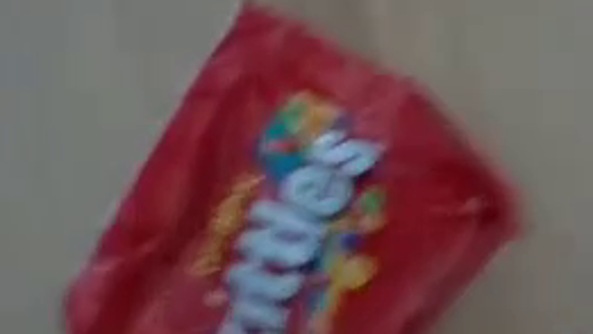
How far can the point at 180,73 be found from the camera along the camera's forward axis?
0.480 feet

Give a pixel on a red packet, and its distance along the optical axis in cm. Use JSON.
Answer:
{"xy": [287, 244], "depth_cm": 12.7}

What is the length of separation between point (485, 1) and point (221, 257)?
0.068 m

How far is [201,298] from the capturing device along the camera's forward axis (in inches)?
5.13

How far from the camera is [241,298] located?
128mm

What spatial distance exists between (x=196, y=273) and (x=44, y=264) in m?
0.033

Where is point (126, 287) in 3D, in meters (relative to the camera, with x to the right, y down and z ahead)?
(-0.031, 0.022, 0.134)

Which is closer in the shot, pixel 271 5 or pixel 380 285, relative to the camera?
pixel 380 285

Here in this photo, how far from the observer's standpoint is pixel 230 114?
0.453ft

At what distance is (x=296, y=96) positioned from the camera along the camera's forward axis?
0.447ft

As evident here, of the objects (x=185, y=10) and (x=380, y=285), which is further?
(x=185, y=10)

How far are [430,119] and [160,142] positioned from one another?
0.166ft

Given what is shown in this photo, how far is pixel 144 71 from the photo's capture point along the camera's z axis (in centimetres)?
14.7

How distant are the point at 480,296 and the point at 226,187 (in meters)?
0.050

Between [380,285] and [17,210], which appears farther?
[17,210]

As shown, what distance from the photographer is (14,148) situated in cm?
14.8

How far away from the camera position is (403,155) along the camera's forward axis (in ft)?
0.421

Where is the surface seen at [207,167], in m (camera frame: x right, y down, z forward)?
(-0.016, 0.000, 0.136)
